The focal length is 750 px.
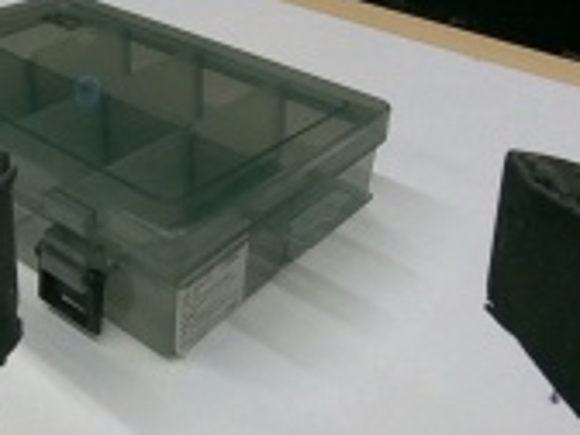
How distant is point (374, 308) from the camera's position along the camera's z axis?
27.1cm

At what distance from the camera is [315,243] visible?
0.975 ft

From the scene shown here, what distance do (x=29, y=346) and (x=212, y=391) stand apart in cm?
6.1

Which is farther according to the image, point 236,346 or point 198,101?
point 198,101

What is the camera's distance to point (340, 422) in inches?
9.01

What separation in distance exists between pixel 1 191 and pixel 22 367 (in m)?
0.156

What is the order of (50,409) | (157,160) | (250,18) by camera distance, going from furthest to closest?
(250,18) > (157,160) > (50,409)

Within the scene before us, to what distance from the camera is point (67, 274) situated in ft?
0.761

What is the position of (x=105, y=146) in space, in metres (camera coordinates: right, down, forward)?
(-0.079, -0.030, 0.310)

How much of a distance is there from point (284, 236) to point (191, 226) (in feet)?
0.180

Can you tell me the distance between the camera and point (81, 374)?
0.759ft

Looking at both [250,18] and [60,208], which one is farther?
[250,18]

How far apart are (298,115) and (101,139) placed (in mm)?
86

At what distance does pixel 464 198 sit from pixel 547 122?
9.9 cm

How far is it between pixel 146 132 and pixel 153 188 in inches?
2.57

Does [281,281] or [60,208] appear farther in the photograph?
[281,281]

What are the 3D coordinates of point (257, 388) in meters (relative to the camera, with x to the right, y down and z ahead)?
(-0.011, 0.052, 0.235)

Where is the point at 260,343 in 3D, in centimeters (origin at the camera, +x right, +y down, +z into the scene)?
(-1.0, 4.1, 25.1)

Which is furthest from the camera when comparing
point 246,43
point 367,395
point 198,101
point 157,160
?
point 246,43

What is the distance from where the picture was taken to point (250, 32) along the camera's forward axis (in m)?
0.480

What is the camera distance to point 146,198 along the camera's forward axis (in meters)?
0.229

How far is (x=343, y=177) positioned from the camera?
28.9cm

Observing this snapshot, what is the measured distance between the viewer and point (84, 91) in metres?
0.303
